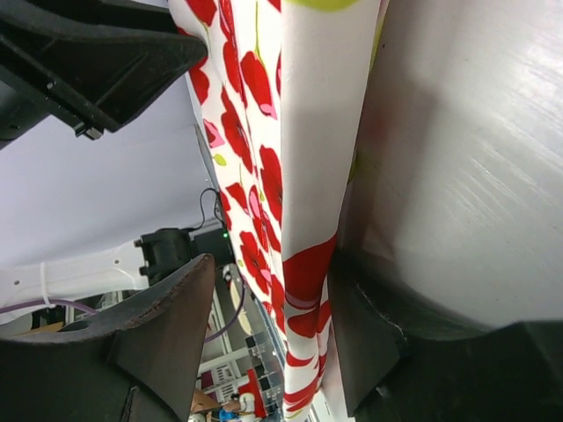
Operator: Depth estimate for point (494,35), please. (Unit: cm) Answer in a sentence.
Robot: The depth of point (494,35) is 6 centimeters.
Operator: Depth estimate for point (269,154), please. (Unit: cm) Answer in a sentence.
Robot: The depth of point (269,154) is 17 centimeters.
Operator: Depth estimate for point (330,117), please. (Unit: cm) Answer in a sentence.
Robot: The depth of point (330,117) is 9 centimeters.
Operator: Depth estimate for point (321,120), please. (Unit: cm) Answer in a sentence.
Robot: The depth of point (321,120) is 9 centimeters.
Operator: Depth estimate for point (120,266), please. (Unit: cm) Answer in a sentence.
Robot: The depth of point (120,266) is 50 centimeters.
